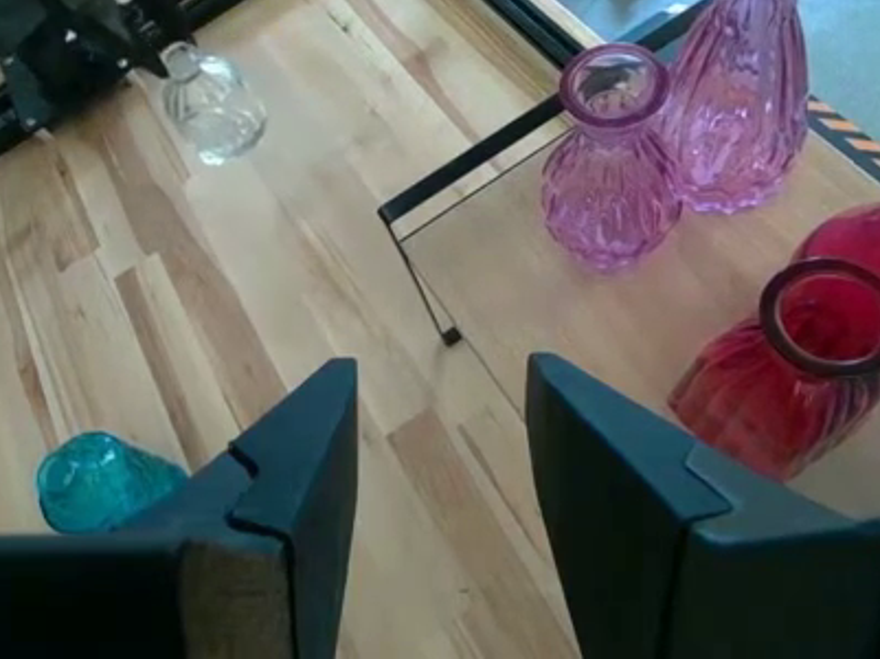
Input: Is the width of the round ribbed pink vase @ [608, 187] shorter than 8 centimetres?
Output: Yep.
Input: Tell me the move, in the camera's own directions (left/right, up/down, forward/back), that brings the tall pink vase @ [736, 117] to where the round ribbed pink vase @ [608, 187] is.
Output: Left: 5.3 centimetres; down: 2.9 centimetres; forward: 0.0 centimetres.
